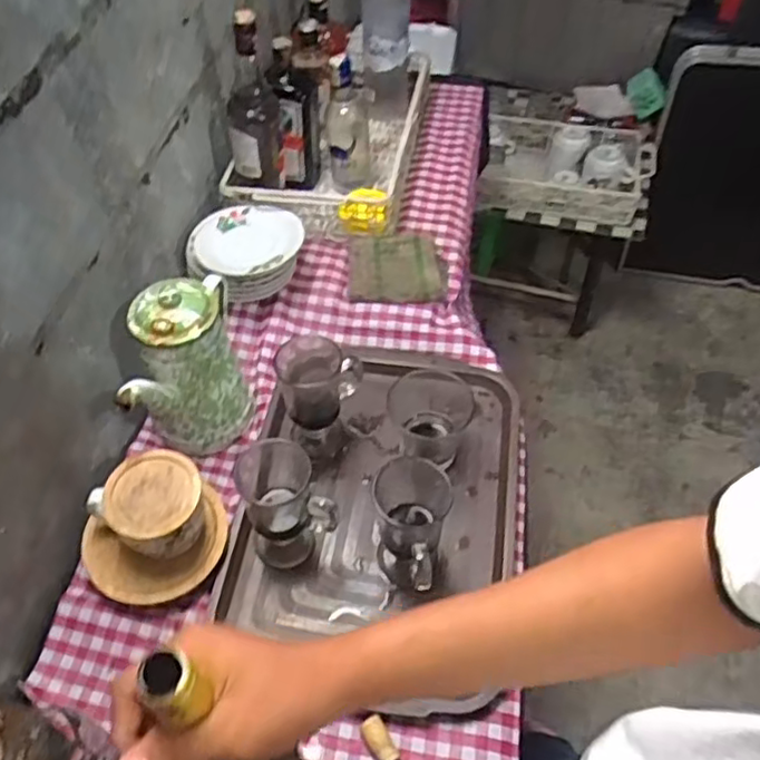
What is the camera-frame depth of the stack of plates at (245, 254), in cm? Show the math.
Edges: (185, 247), (302, 247)
True size across the line of sight ≈ 16.2 cm
Size in pixels = 302 − 185 = 117 px
Focal length ≈ 710 px
Distance from the camera = focal length × true size / size in pixels = 710 × 16.2 / 117 = 98.3 cm
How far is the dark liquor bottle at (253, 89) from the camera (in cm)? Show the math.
Edges: (247, 8), (258, 187)
True size across the line of sight ≈ 24.2 cm
Size in pixels = √((258 − 247)² + (187 − 8)²) = 179 px
Distance from the camera = focal length × true size / size in pixels = 710 × 24.2 / 179 = 96.0 cm
